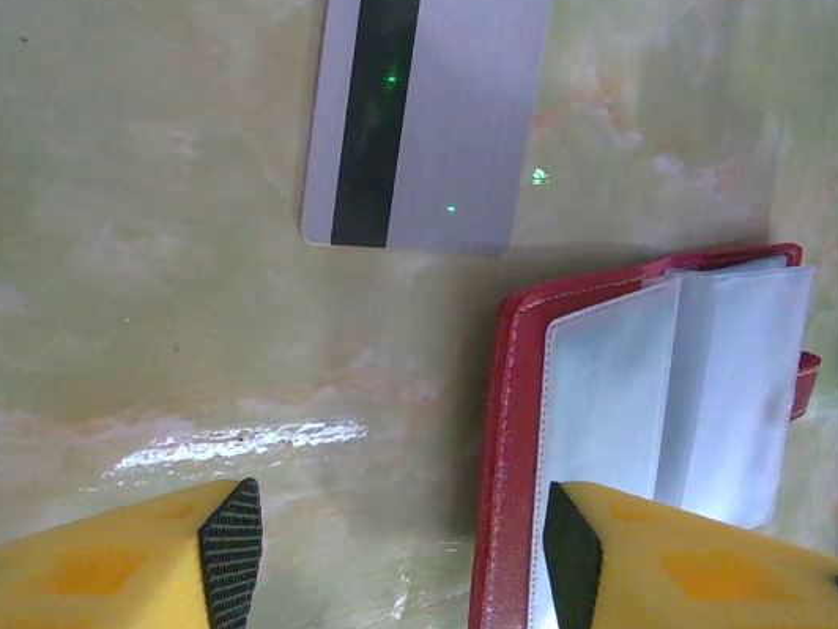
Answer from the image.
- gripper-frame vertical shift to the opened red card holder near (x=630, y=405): Down 3.7 cm
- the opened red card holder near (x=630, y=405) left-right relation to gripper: Right
